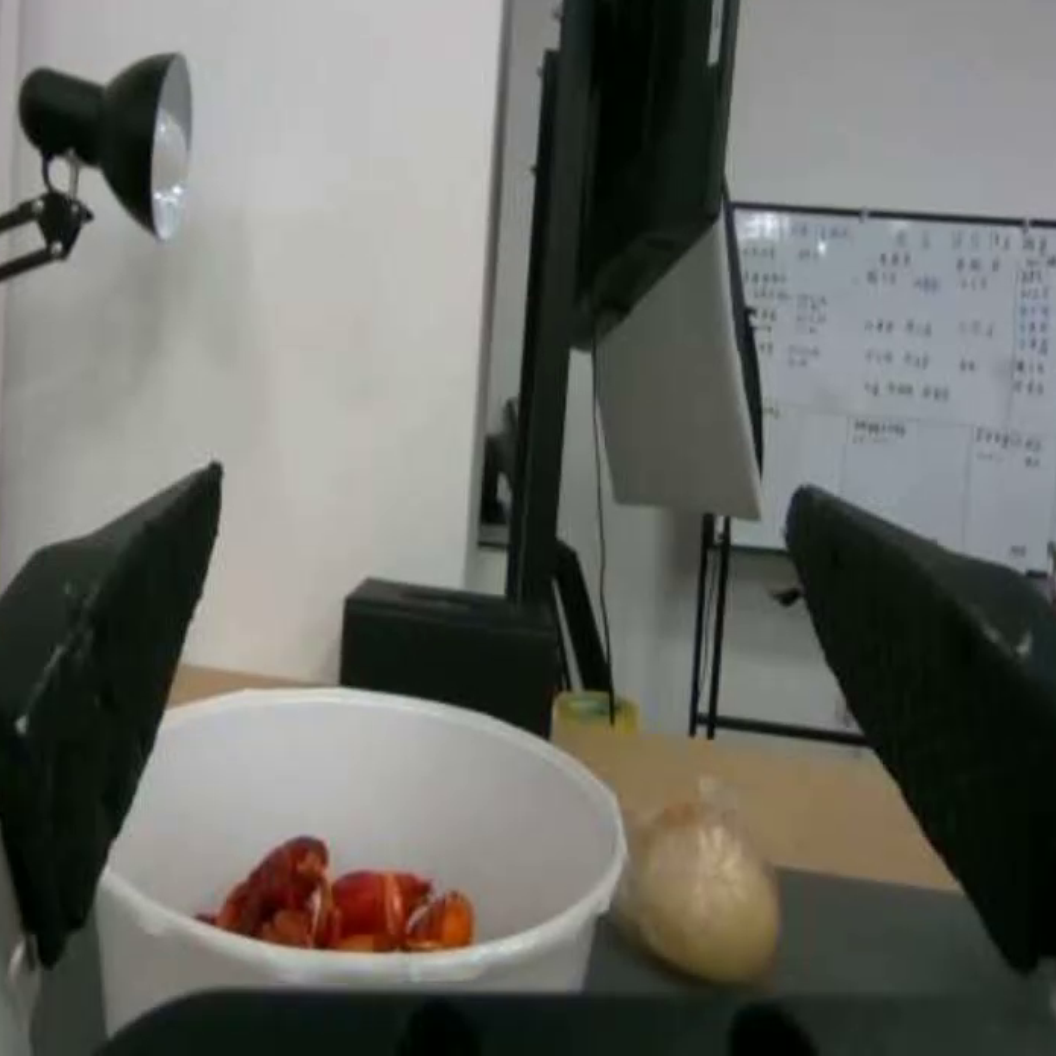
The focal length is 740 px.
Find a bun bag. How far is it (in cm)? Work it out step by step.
Location: (695, 897)
Edge pixels: (631, 938), (764, 858)
Apparent size = sqrt((764 - 631)**2 + (938 - 858)**2) = 155 px
Actual size ~ 8.5 cm
Depth = focal length * actual size / apparent size = 740 * 8.5 / 155 = 40.6 cm
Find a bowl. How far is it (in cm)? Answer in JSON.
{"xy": [369, 815], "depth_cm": 41.4}
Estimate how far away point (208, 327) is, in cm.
82.1
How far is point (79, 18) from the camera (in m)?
0.81
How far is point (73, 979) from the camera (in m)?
0.34
